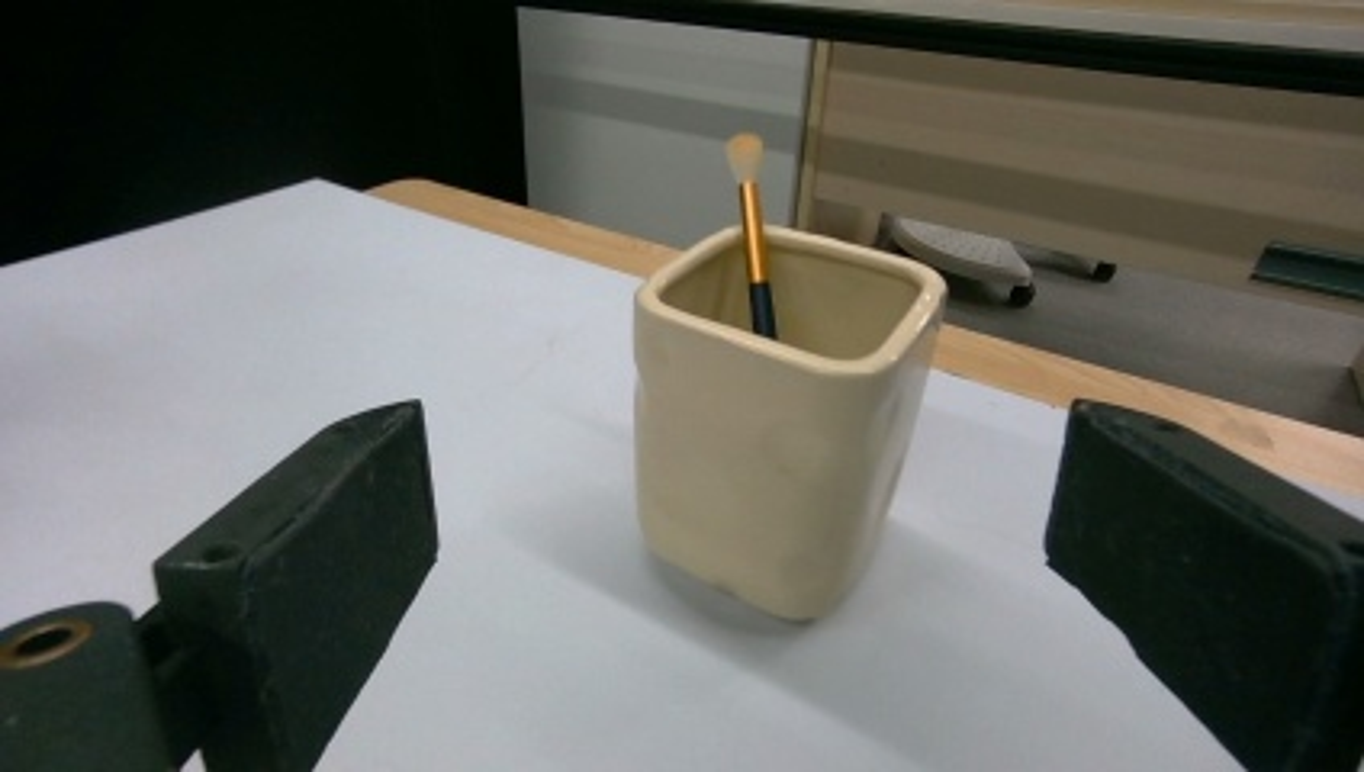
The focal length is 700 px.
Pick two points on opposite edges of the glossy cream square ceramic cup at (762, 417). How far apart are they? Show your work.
Physical size ~ 12.4 cm
Edge pixels: (722, 586), (805, 236)
Size in the image = sqrt((805 - 722)**2 + (586 - 236)**2) = 360 px
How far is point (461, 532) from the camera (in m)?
0.271
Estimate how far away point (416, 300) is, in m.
0.430
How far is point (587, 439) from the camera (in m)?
0.322
